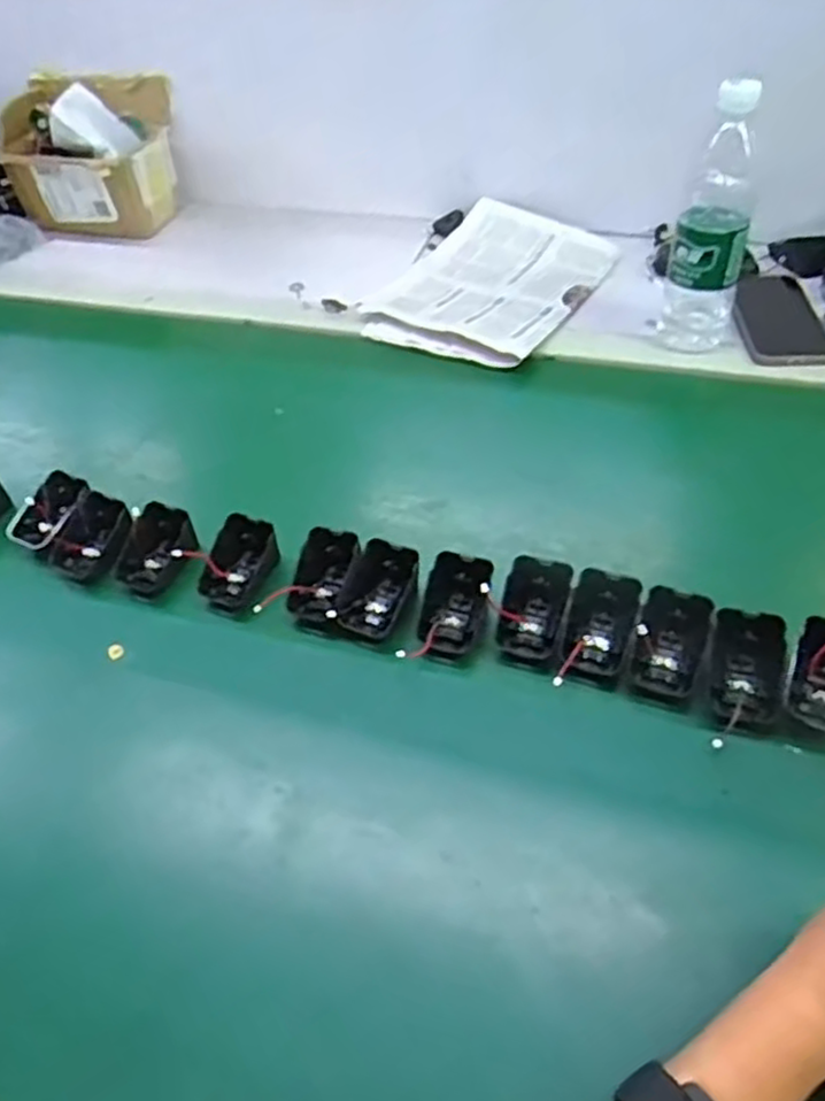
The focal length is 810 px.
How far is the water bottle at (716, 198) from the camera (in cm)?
72.5
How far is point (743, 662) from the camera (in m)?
0.494
